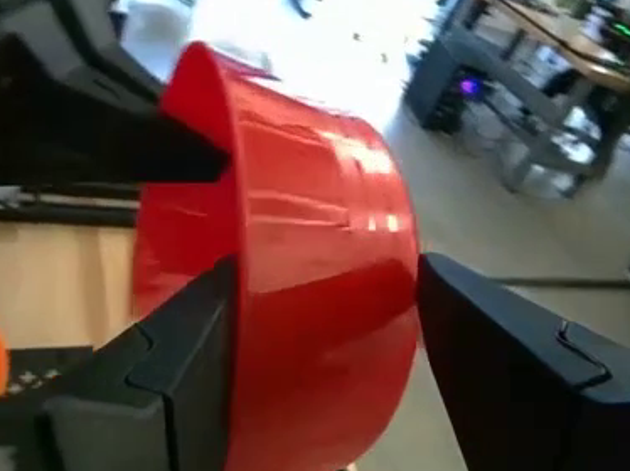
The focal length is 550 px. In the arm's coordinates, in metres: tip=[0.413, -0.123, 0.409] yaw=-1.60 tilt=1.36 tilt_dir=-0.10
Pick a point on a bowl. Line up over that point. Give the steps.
Bowl: at (295, 295)
Going straight down, the gripper lands at: (346, 285)
Offset right in the image ≈ -0.012 m
Offset up in the image ≈ -0.008 m
Image right, in the arm's axes = (cos(yaw), sin(yaw)) = (cos(-1.60), sin(-1.60)) = (-0.029, -1.000)
Image up, in the arm's axes = (-sin(yaw), cos(yaw)) = (1.000, -0.029)
Move = offset right * image right + offset up * image up = -0.012 * (-0.029, -1.000) + (-0.008) * (1.000, -0.029) = (-0.008, 0.012) m
Goal = tip + move = (0.413, -0.123) + (-0.008, 0.012) = (0.405, -0.111) m
Length of the move = sqrt((-0.008)^2 + 0.012^2) = 0.014 m
Lined up before moving (within 0.02 m)? 0.014 < 0.02, so yes
